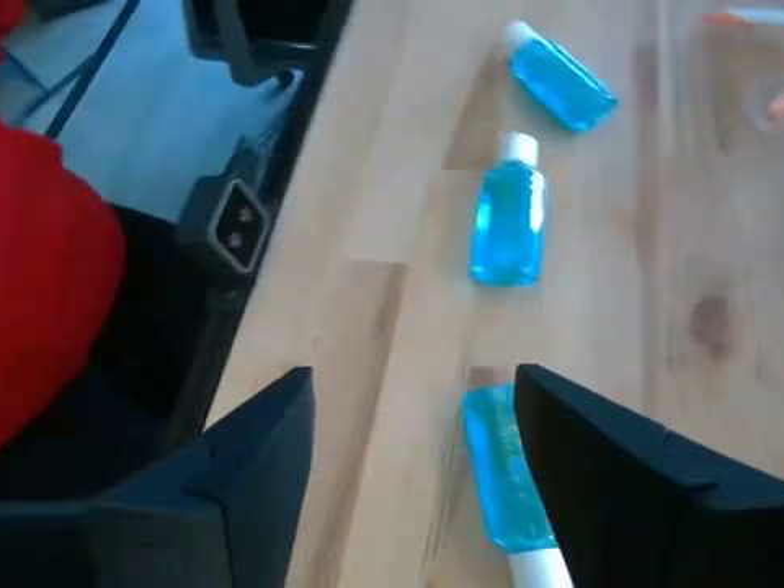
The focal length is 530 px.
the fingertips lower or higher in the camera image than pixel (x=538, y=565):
Higher.
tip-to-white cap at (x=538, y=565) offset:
Right by 5.6 centimeters / down by 12.1 centimeters / forward by 6.3 centimeters.
